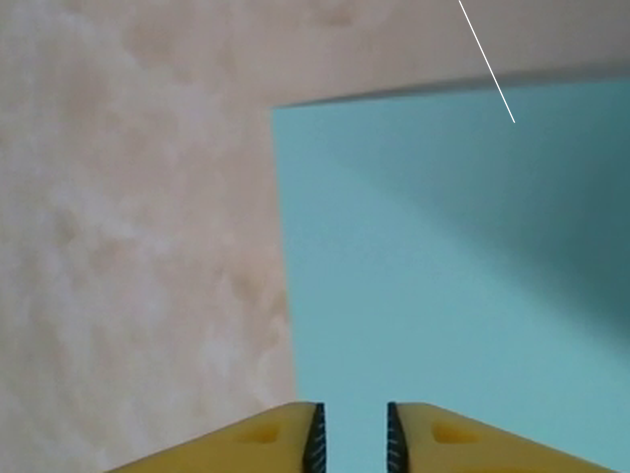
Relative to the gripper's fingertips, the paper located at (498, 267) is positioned 2.8 centimeters right, 0.6 centimeters up and 3.5 centimeters forward.
